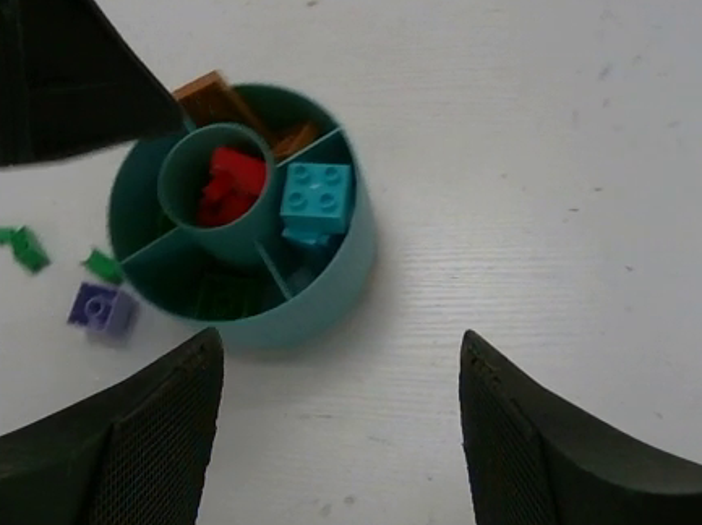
Question: width of the purple lego at pixel (102, 308)?
Answer: about 0.040 m

Question: I'd like the distance from the camera to the small green lego at pixel (28, 248).
Answer: about 0.465 m

